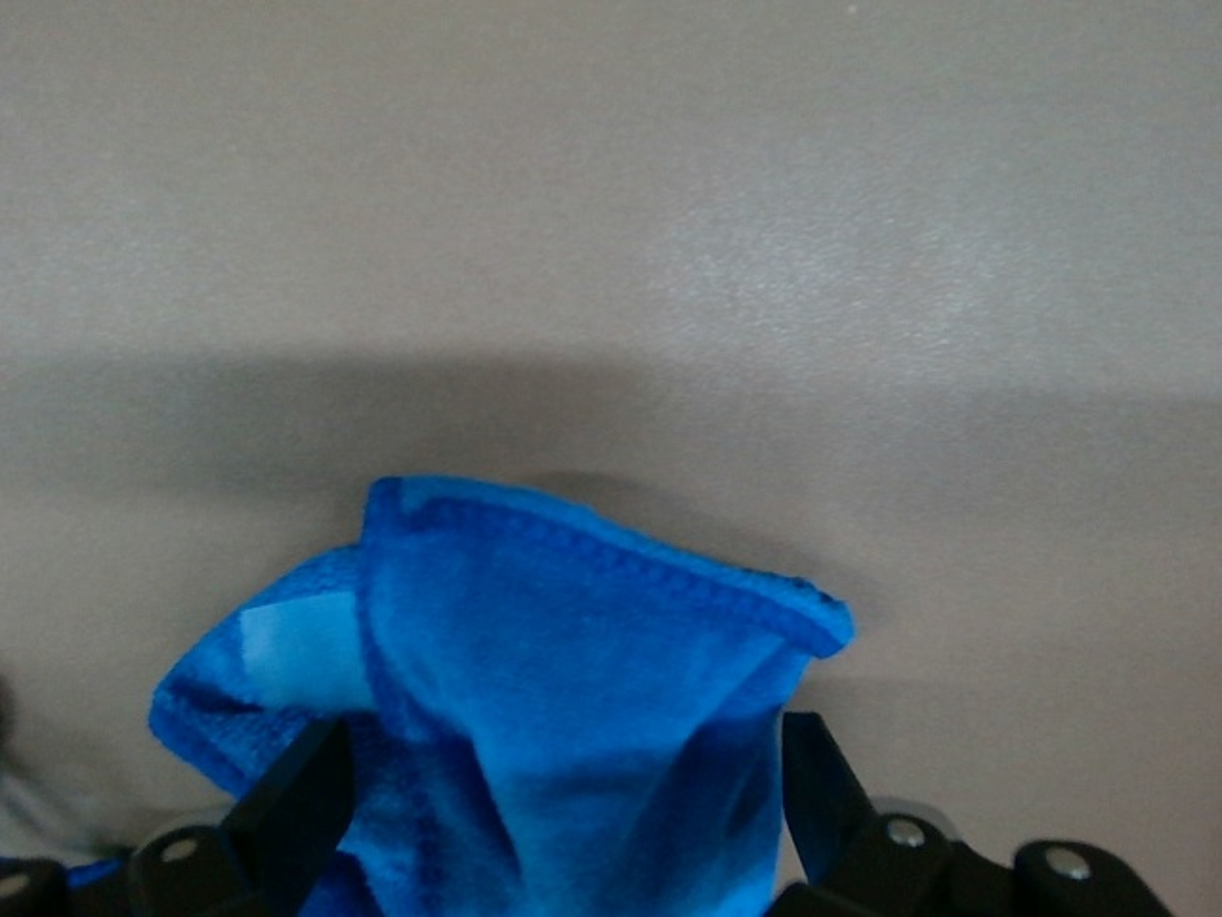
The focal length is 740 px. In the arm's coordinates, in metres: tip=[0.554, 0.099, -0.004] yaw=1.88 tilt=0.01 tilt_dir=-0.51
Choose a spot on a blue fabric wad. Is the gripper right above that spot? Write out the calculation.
Blue fabric wad: at (558, 686)
Where the gripper would land: (566, 730)
Error right in the image ≈ 0.001 m
Error up in the image ≈ 0.023 m
Image right, in the arm's axes = (cos(yaw), sin(yaw)) = (cos(1.88), sin(1.88)) = (-0.304, 0.953)
Image up, in the arm's axes = (-sin(yaw), cos(yaw)) = (-0.953, -0.304)
Move = error right · image right + error up · image up = 0.001 · (-0.304, 0.953) + 0.023 · (-0.953, -0.304) = (-0.022, -0.006) m
Goal = tip + move = (0.554, 0.099) + (-0.022, -0.006) = (0.532, 0.093) m
Length of the move = √((-0.022)² + (-0.006)²) = 0.023 m
Lined up (within 0.02 m)? 0.023 ≥ 0.02, so no
